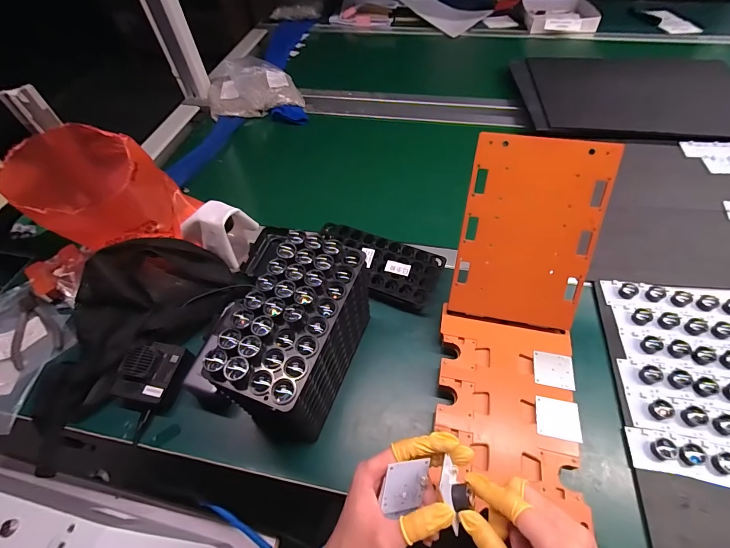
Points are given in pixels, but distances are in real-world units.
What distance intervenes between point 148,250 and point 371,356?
0.360 m

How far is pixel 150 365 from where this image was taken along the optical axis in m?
0.461

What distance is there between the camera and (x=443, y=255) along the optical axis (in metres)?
0.560

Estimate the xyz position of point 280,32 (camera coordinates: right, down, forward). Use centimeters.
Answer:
(-26.8, -77.1, 111.0)

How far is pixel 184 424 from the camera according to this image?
0.456m

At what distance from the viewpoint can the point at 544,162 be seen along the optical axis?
41.4 cm

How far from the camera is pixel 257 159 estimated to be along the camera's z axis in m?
0.959

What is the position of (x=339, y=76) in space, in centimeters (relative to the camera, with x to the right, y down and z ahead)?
(-8.4, -65.6, 115.6)

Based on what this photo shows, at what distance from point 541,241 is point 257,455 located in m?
0.447

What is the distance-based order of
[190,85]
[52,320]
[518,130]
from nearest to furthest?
[52,320] < [518,130] < [190,85]

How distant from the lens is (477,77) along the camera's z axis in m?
1.080

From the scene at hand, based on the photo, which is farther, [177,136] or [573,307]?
[177,136]

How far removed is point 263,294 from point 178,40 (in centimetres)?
76.4

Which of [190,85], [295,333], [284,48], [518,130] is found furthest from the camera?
[284,48]

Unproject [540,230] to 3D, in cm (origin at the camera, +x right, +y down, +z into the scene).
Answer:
(22.0, -5.5, 43.7)

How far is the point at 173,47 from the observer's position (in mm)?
836

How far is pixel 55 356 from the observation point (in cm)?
51.1

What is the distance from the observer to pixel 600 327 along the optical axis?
0.503m

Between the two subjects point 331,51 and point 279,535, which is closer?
point 279,535

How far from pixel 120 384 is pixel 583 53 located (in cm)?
129.3

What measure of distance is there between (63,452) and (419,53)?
127.4 cm

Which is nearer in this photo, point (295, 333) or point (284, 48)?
point (295, 333)

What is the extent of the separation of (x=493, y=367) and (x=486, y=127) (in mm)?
601
